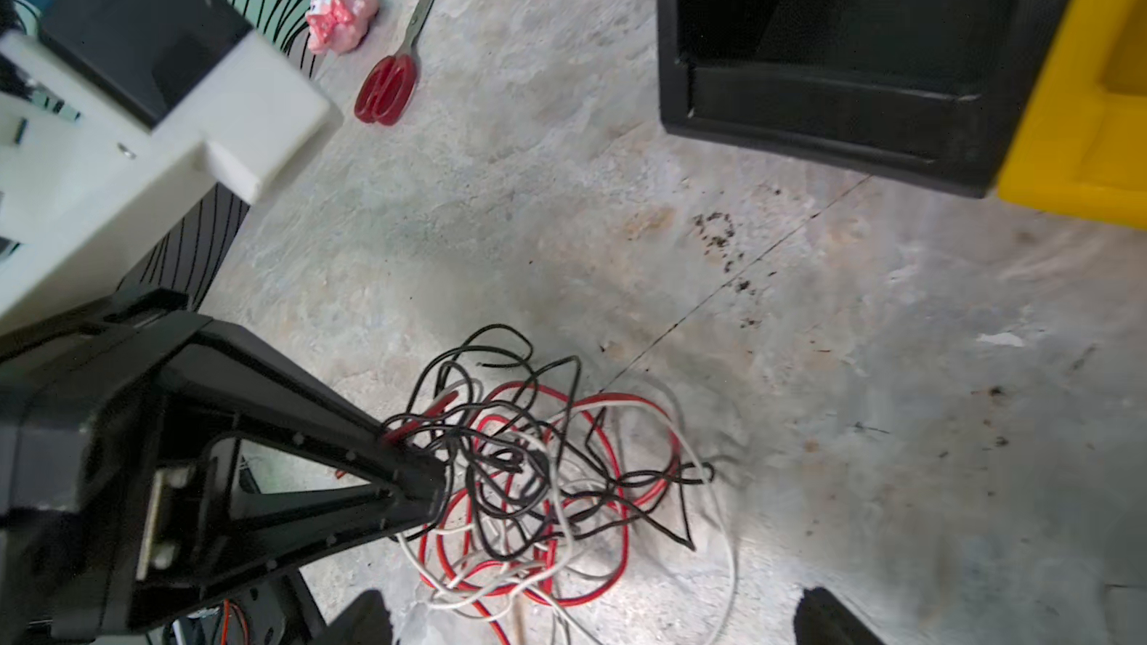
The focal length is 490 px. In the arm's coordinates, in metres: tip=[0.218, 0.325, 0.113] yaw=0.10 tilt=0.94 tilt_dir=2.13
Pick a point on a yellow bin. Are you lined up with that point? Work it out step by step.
Yellow bin: pixel (1138, 147)
Spot straight below the gripper: (735, 571)
Error right in the image ~ 0.120 m
Error up in the image ~ 0.094 m
Image right, in the arm's axes = (cos(yaw), sin(yaw)) = (cos(0.10), sin(0.10)) = (0.995, 0.100)
Image up, in the arm's axes = (-sin(yaw), cos(yaw)) = (-0.100, 0.995)
Move = error right * image right + error up * image up = 0.120 * (0.995, 0.100) + 0.094 * (-0.100, 0.995) = (0.110, 0.106) m
Target = tip + move = (0.218, 0.325) + (0.110, 0.106) = (0.328, 0.431) m
Distance to move = sqrt(0.110**2 + 0.106**2) = 0.153 m
Lined up (within 0.02 m)? 0.153 >= 0.02, so no
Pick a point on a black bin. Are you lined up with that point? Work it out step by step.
Black bin: pixel (857, 29)
Spot straight below the gripper: (735, 571)
Error right in the image ~ 0.074 m
Error up in the image ~ 0.195 m
Image right, in the arm's axes = (cos(yaw), sin(yaw)) = (cos(0.10), sin(0.10)) = (0.995, 0.100)
Image up, in the arm's axes = (-sin(yaw), cos(yaw)) = (-0.100, 0.995)
Move = error right * image right + error up * image up = 0.074 * (0.995, 0.100) + 0.195 * (-0.100, 0.995) = (0.054, 0.201) m
Target = tip + move = (0.218, 0.325) + (0.054, 0.201) = (0.272, 0.526) m
Distance to move = sqrt(0.054**2 + 0.201**2) = 0.208 m
Lined up (within 0.02 m)? 0.208 >= 0.02, so no
